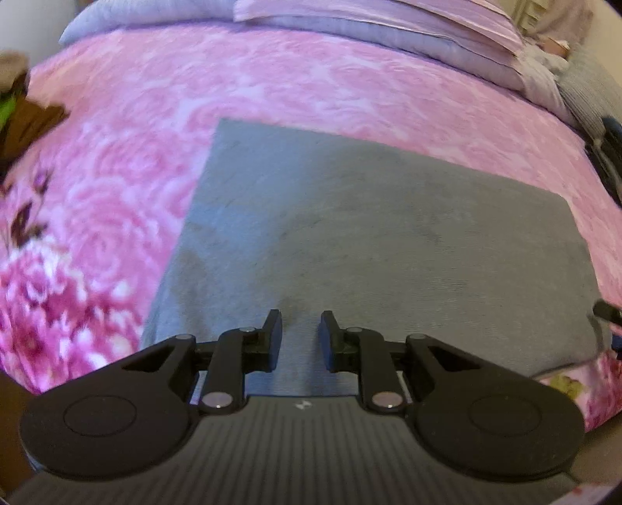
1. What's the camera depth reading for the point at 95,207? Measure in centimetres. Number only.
21.5
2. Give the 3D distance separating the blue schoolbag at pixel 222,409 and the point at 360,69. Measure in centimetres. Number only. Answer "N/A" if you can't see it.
N/A
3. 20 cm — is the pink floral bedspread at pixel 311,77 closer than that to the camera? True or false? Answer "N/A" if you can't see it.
False
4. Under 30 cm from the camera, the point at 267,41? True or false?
False
